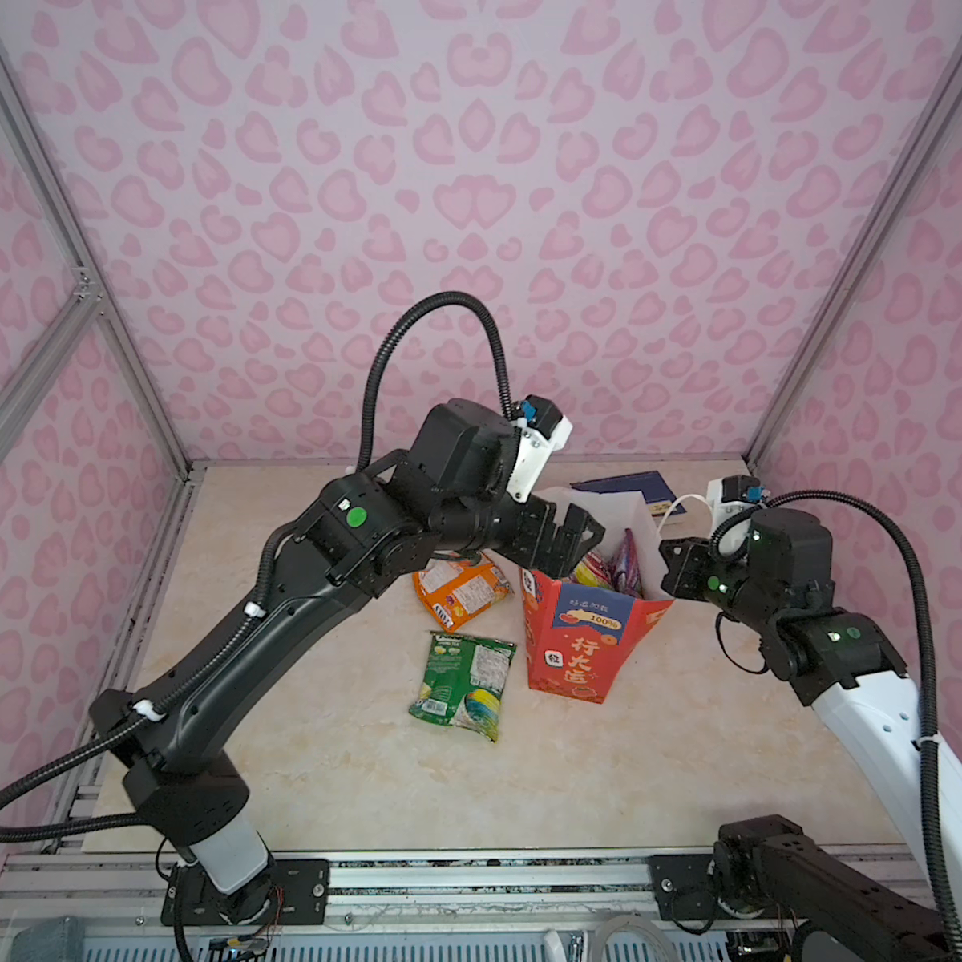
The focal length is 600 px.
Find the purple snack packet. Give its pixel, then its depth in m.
(625, 573), 0.843 m
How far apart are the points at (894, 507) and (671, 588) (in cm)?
51.3
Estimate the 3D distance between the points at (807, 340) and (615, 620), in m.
0.678
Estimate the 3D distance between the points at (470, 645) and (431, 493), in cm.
54.0
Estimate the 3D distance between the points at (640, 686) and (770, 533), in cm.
44.9
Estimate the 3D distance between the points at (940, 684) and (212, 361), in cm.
124.4
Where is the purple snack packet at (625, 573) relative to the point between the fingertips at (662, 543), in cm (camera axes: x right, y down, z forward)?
-2.3, 4.6, 7.8
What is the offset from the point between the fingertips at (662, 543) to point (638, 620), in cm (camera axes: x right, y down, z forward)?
-3.8, 9.4, -2.3
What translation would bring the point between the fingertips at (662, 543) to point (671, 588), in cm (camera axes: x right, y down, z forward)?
-2.7, 4.4, -9.8
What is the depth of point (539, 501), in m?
0.526
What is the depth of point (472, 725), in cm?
86.1
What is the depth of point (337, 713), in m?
0.899
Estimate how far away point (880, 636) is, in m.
0.510
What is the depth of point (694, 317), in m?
1.030
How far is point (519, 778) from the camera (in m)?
0.838
